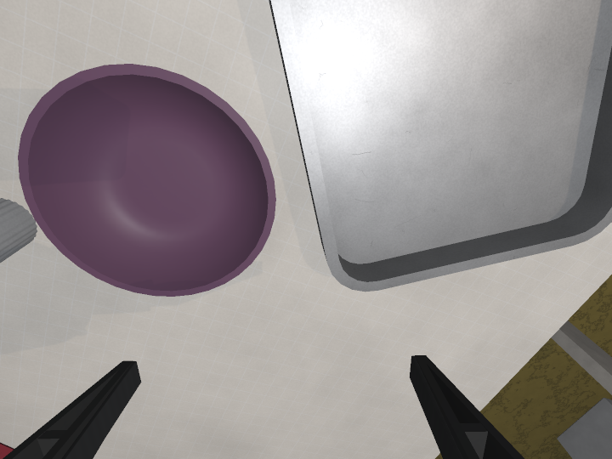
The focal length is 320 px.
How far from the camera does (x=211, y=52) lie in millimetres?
118

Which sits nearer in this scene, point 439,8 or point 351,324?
point 439,8

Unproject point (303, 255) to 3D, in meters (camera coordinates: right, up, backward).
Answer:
(-0.001, -0.013, -0.160)

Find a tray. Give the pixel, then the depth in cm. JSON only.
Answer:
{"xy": [450, 129], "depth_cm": 13.6}

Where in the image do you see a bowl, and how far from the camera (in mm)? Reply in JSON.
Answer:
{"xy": [146, 180], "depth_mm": 133}

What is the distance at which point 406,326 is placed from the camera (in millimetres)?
188

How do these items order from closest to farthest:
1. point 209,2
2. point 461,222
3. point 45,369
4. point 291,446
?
point 209,2, point 461,222, point 45,369, point 291,446

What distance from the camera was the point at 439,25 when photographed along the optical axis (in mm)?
119

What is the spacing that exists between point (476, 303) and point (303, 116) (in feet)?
0.49

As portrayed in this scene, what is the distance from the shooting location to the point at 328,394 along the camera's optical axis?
208 mm

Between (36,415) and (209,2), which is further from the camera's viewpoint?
(36,415)

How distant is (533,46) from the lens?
125mm

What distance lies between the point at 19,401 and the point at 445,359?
0.26 metres

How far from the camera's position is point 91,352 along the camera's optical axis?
174 millimetres

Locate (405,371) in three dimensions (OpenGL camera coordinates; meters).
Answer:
(0.065, -0.092, -0.205)

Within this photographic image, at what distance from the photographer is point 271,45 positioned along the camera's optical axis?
0.390ft

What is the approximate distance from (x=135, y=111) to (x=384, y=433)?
0.26 meters

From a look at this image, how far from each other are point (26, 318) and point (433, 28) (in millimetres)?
228

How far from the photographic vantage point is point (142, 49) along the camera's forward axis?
0.380 feet
